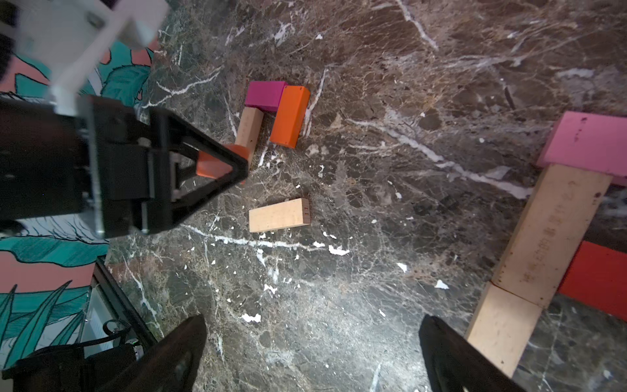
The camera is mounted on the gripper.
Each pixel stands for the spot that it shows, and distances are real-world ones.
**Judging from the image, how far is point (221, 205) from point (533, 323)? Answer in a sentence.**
The vector from point (221, 205) to point (533, 323) has a length of 31.8 cm.

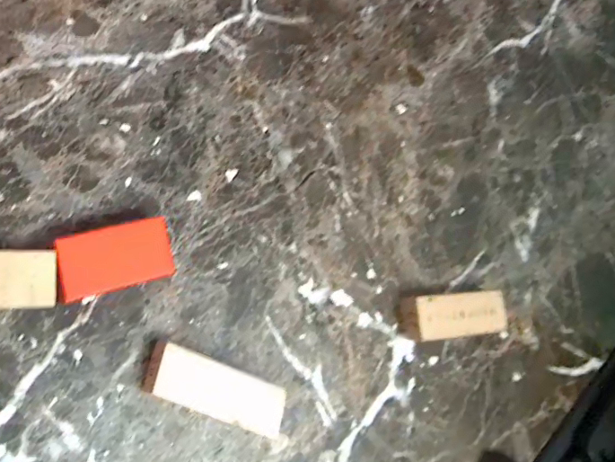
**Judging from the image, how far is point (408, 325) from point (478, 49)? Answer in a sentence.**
The vector from point (408, 325) to point (478, 49) has a length of 22.1 cm.

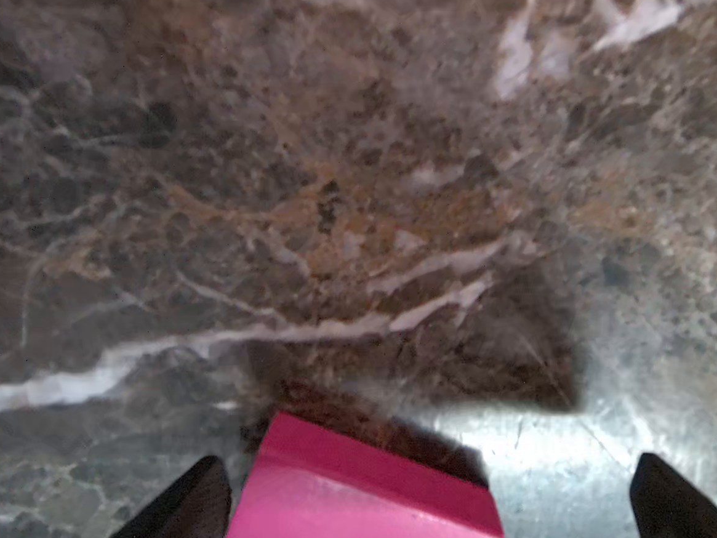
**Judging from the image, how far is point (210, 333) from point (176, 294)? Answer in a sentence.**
The vector from point (210, 333) to point (176, 294) has a length of 1.1 cm.

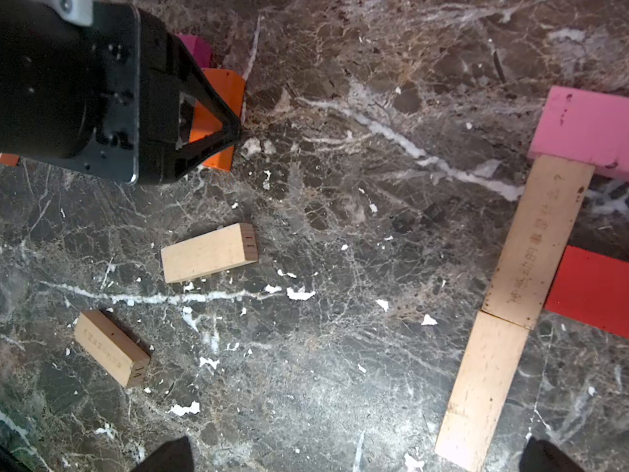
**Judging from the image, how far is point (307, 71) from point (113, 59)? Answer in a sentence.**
The vector from point (307, 71) to point (113, 59) has a length of 11.4 cm.

